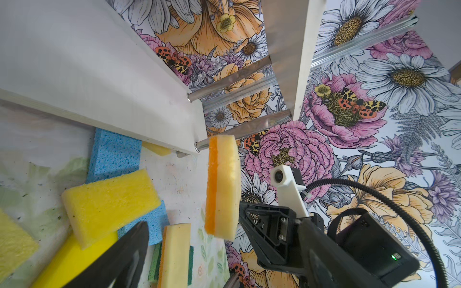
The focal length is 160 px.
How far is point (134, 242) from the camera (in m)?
0.078
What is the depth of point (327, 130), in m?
0.677
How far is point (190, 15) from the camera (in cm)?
49.1
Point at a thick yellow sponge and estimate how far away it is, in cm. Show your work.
Pixel: (103, 204)
Edges: (100, 181), (121, 226)
Size in pixels = sqrt((121 - 100)**2 + (226 - 181)**2) = 50 px
Actual size ~ 6.6 cm
Distance = focal length * actual size / size in pixels = 160 * 6.6 / 50 = 21.1 cm
